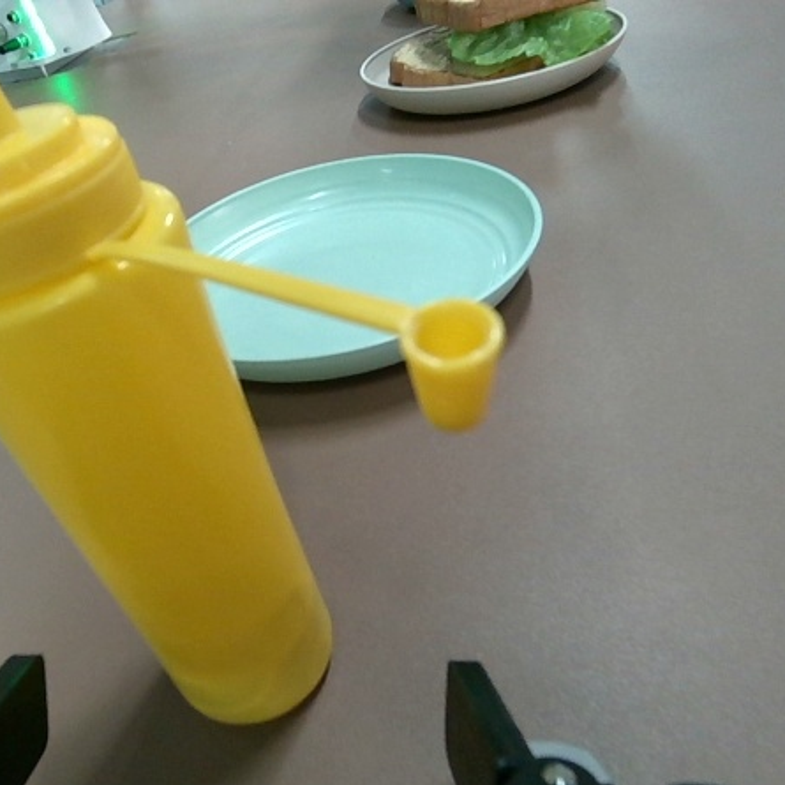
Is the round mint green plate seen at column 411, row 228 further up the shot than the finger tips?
yes

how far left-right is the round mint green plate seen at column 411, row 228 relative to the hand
right by 2.9 inches

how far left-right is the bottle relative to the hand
left by 0.8 inches

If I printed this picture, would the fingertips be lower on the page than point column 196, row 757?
no

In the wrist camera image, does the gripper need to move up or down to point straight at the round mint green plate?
up

